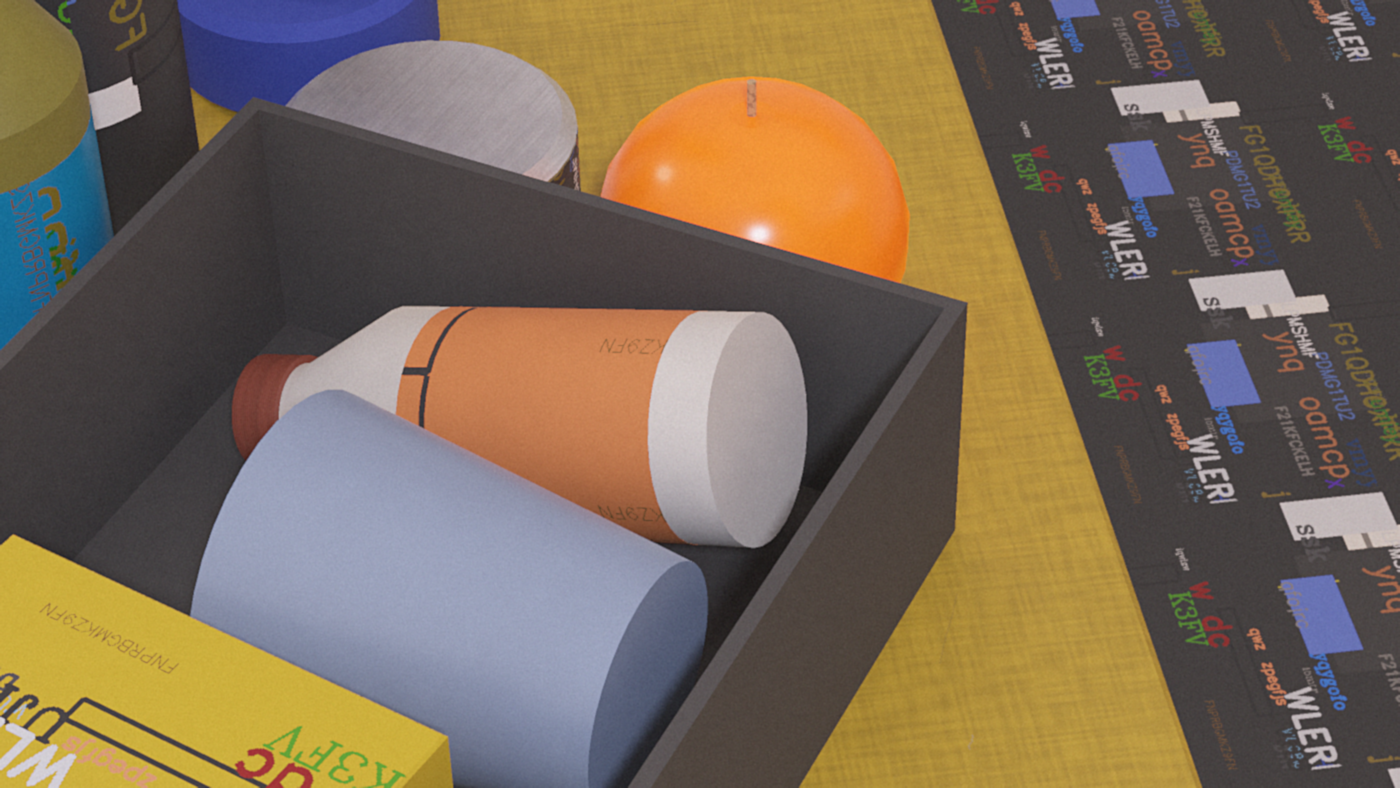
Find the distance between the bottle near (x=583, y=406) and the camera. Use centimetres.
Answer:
72.7
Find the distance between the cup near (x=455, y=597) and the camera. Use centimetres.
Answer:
66.9
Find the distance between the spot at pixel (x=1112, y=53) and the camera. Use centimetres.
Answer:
258.3
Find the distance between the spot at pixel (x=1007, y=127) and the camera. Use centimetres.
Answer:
250.7
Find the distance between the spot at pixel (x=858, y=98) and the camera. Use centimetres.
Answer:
93.2
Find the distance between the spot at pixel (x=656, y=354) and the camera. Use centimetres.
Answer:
72.5
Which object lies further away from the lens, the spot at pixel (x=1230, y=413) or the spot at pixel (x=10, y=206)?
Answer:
spot at pixel (x=1230, y=413)
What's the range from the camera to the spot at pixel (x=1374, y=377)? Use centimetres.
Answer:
227.0
